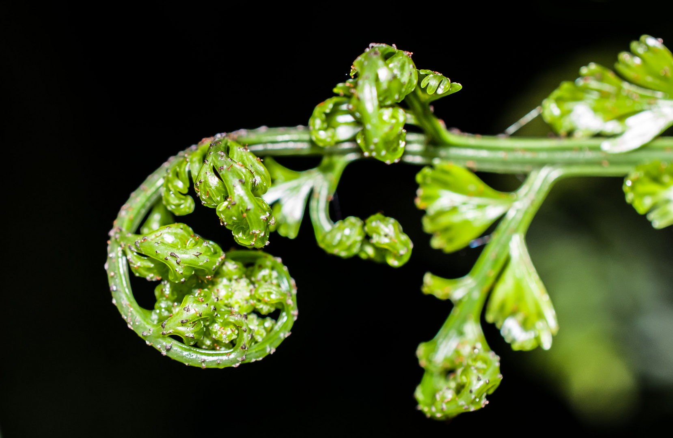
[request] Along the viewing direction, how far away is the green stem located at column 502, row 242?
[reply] The green stem located at column 502, row 242 appears at a camera distance of 4.9 centimetres.
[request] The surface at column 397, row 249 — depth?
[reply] The range from the camera to the surface at column 397, row 249 is 4.5 centimetres.
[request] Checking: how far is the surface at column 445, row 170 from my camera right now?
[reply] The surface at column 445, row 170 has a depth from the camera of 4.8 centimetres.
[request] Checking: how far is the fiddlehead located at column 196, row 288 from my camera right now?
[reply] From the lens, the fiddlehead located at column 196, row 288 is about 4.4 centimetres away.
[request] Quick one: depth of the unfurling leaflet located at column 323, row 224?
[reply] The unfurling leaflet located at column 323, row 224 appears at a camera distance of 4.8 centimetres.
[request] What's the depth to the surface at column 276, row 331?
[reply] Seen from the camera, the surface at column 276, row 331 lies at a depth of 4.4 centimetres.
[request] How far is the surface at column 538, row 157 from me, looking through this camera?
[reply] The surface at column 538, row 157 has a depth from the camera of 4.7 centimetres.
